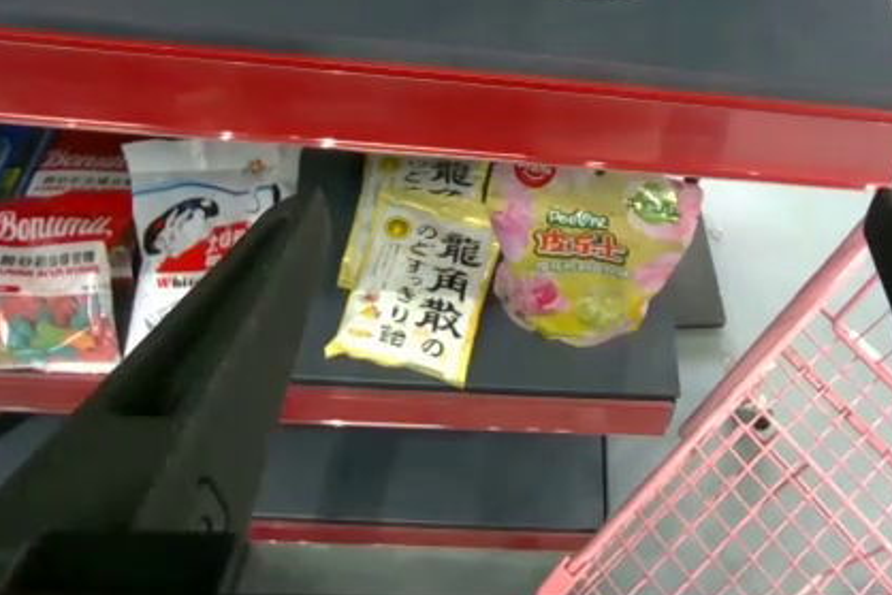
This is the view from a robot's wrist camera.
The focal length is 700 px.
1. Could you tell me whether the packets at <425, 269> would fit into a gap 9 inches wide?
Yes
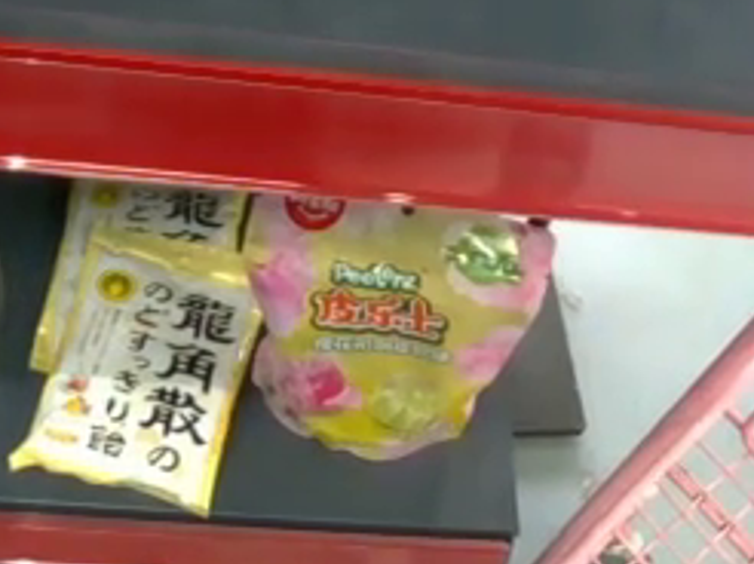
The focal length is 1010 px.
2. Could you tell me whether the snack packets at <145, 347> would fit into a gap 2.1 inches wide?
No
